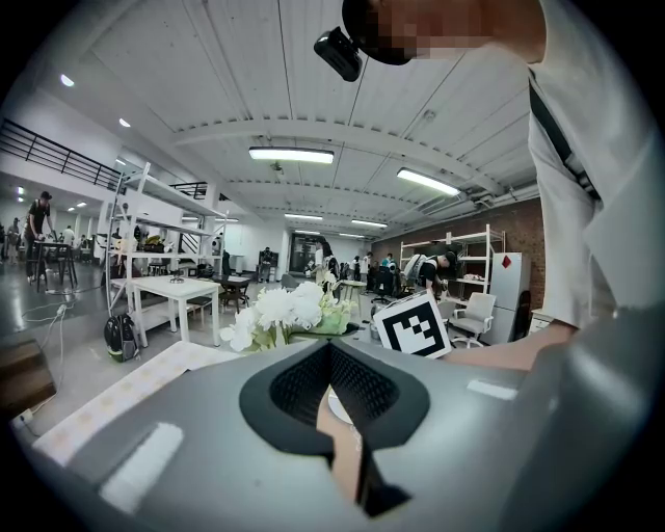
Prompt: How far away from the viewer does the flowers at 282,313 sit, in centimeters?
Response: 18.7 centimeters

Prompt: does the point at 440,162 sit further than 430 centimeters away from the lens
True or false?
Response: False

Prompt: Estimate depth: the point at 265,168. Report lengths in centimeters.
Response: 287.3 centimeters

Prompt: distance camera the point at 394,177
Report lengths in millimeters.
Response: 2829 millimeters

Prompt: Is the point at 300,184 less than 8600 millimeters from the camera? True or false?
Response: True

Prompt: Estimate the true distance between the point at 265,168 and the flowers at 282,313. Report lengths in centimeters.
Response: 364.7 centimeters

